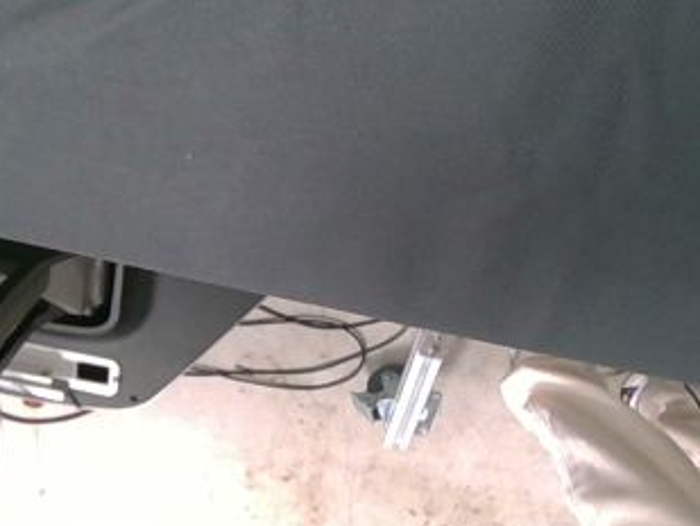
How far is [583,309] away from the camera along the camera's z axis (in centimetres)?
25.0

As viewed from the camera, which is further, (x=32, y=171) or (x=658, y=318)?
(x=658, y=318)

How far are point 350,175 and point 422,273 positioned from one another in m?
0.04

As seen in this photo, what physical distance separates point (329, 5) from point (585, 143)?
2.84 inches

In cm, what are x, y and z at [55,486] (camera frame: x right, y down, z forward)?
(-53.2, 40.3, 153.7)

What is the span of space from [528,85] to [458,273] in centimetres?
5.7

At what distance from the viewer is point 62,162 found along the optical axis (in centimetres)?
22.7

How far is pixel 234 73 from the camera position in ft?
0.70

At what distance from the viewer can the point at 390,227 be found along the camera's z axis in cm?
23.7

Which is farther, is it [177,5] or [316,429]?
[316,429]

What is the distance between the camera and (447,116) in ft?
0.72

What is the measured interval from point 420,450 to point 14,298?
3.062ft

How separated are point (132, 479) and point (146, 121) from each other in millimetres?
1423

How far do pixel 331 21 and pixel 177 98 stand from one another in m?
0.04

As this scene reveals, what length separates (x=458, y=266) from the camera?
0.24m

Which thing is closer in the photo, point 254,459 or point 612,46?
point 612,46

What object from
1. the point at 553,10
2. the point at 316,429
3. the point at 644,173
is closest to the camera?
the point at 553,10

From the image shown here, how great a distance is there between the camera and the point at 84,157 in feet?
0.74

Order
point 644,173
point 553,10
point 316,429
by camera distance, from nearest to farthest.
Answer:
point 553,10 < point 644,173 < point 316,429

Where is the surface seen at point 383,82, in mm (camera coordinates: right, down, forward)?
(8, -43, 214)

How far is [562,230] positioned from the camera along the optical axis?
0.24 metres

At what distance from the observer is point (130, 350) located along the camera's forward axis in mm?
996

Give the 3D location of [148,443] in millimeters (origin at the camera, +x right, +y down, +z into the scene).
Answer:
(-351, 314, 1494)
